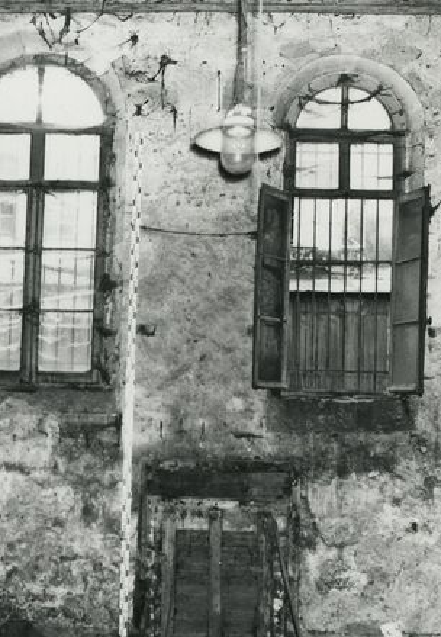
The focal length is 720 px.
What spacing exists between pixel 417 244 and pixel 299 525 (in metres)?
2.13

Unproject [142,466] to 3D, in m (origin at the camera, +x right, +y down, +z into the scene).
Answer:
(-0.56, 1.06, 5.04)

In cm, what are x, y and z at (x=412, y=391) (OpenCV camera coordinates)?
(130, 50, 494)

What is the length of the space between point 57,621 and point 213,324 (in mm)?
2408

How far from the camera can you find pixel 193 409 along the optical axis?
203 inches

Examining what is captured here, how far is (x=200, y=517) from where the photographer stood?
475cm

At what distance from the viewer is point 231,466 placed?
5.02m

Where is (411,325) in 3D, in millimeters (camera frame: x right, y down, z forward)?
(1302, 57, 5010)

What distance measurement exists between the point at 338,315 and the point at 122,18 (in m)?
2.70

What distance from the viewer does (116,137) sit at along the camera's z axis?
5.38 m

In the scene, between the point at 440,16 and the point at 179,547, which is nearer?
the point at 179,547

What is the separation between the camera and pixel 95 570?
4.95 metres

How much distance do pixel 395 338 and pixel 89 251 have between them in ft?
7.58

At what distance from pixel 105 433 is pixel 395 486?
6.96 feet

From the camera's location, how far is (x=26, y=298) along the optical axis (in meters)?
5.26

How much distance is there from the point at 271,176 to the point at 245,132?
58.3 inches

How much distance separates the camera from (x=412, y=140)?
215 inches

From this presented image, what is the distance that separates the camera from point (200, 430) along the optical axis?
5.13 metres

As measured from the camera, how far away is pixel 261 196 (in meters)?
5.13
